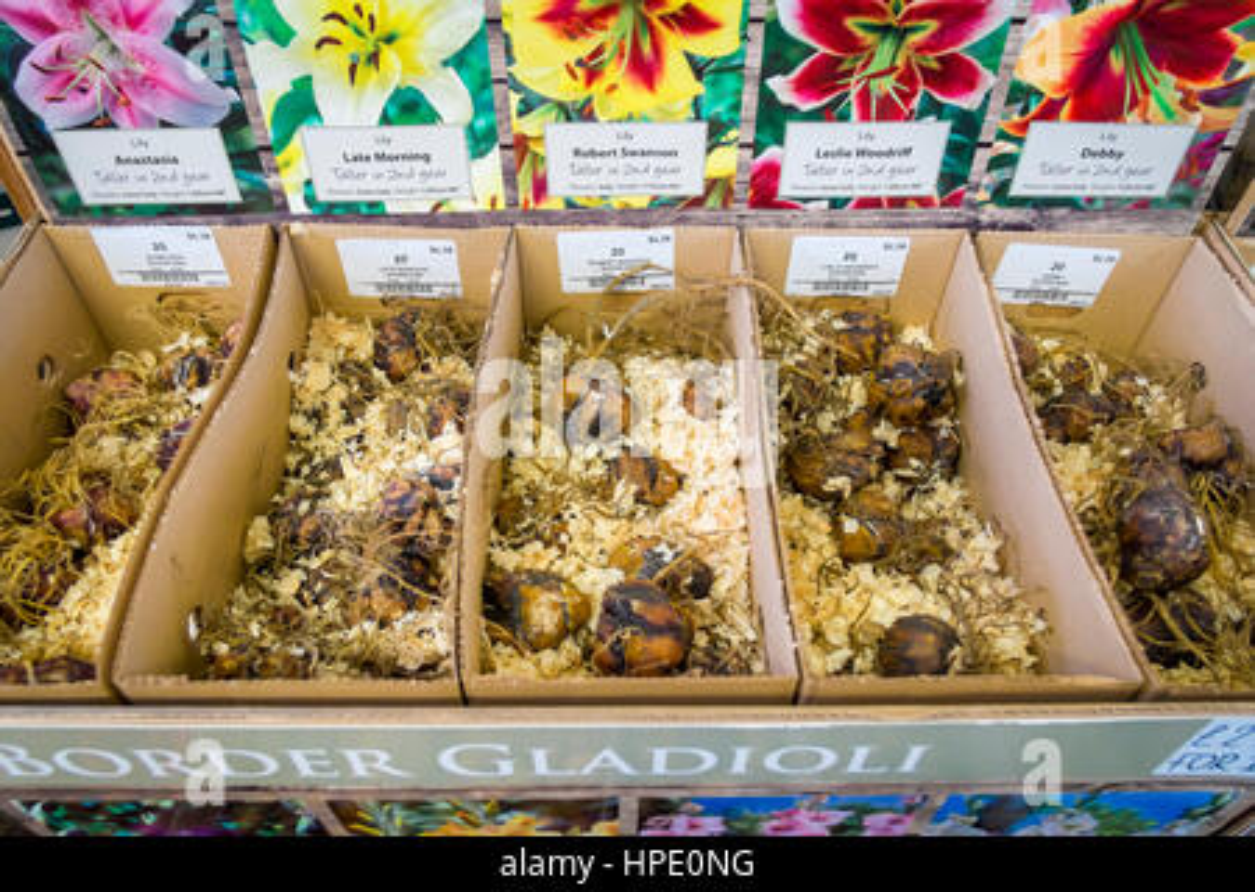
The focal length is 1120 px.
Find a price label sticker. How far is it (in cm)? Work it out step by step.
Pixel: (163, 255)
Opposite edges: (96, 246), (224, 266)
Size in the image = sqrt((224 - 96)^2 + (266 - 246)^2) = 130 px
Physical size: about 9.8 cm
Depth = focal length * physical size / size in the image = 1120 * 9.8 / 130 = 84.4 cm
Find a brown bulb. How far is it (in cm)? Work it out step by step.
Pixel: (665, 567)
Opposite edges: (614, 550), (712, 583)
Size in the image = sqrt((712 - 614)^2 + (583 - 550)^2) = 103 px
Physical size: about 6.9 cm
Depth = focal length * physical size / size in the image = 1120 * 6.9 / 103 = 75.0 cm
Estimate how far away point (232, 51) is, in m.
0.73
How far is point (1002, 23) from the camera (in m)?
0.72
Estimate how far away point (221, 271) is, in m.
0.86
